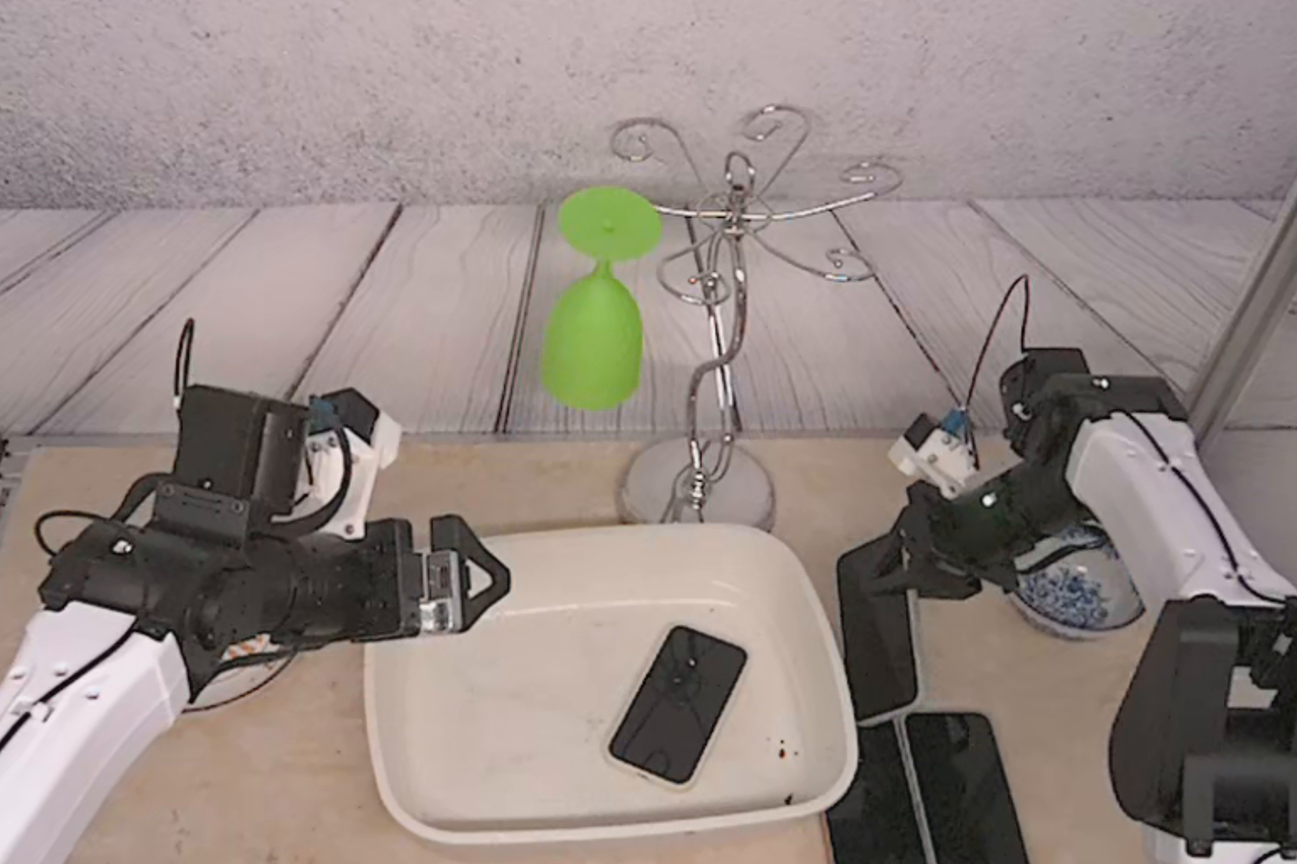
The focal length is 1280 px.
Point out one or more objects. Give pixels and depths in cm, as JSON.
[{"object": "pink case phone under stack", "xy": [694, 668], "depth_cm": 105.7}, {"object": "silver wire glass rack", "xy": [751, 195], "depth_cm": 94.1}]
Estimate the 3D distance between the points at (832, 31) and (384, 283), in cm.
42.7
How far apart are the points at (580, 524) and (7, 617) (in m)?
0.517
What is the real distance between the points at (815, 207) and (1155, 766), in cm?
47.3
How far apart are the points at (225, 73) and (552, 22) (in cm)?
25.6
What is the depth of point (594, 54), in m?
0.985
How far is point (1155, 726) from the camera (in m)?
0.655
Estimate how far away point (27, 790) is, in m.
0.488
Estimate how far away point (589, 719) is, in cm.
103.0
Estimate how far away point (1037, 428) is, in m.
0.829
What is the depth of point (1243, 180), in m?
1.061
